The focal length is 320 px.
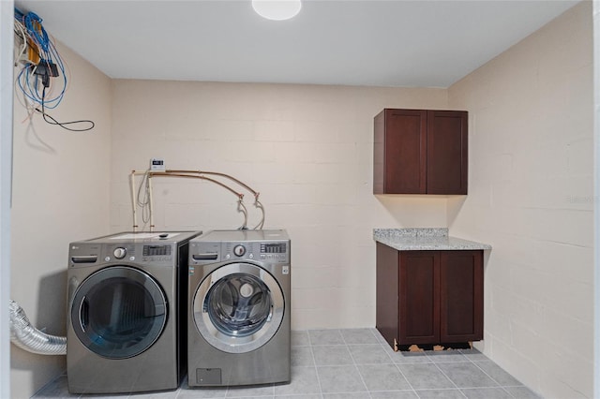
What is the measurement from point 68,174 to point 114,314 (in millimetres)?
1144

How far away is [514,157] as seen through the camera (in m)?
2.28

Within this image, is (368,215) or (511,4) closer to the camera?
(511,4)

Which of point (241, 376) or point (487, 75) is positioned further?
point (487, 75)

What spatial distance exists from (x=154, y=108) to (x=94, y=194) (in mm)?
960

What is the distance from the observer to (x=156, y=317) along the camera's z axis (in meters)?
2.04

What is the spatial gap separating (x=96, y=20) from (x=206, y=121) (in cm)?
117

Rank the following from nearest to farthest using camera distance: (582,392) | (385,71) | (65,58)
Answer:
(582,392) < (65,58) < (385,71)

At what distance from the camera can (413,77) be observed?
2.95 meters

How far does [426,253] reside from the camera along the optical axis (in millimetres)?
2580

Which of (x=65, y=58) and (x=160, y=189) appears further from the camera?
(x=160, y=189)

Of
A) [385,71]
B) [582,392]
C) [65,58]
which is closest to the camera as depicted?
[582,392]

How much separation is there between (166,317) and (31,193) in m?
1.17

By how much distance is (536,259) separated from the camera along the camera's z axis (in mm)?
2062

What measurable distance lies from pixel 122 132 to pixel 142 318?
1.83 m

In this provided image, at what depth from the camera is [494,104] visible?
2502 millimetres

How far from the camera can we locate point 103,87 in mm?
2871

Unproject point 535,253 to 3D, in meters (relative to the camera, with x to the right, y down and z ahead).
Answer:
(1.54, 0.35, 2.07)

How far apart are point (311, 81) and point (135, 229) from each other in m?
2.20

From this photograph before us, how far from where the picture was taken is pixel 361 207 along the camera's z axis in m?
3.15

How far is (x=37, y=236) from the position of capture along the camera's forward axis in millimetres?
2068

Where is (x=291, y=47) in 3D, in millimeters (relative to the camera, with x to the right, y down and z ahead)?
(-67, -1146, 2379)

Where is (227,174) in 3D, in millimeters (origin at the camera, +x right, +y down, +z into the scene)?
(-703, -240, 3061)
